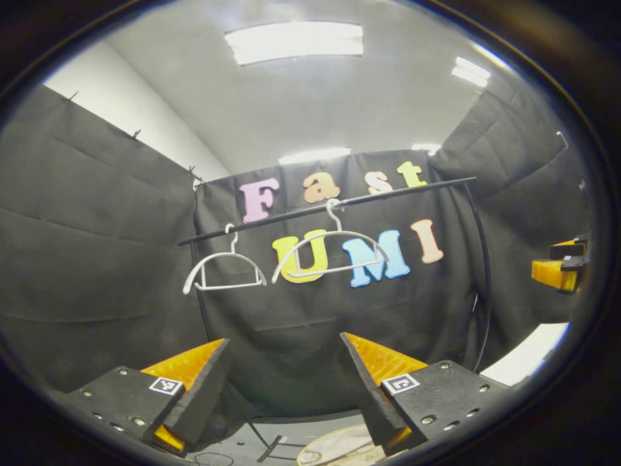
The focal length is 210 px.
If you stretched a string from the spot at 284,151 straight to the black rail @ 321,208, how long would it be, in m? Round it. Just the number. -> 2.71
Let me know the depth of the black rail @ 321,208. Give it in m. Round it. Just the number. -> 0.53
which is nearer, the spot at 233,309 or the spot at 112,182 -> spot at 112,182
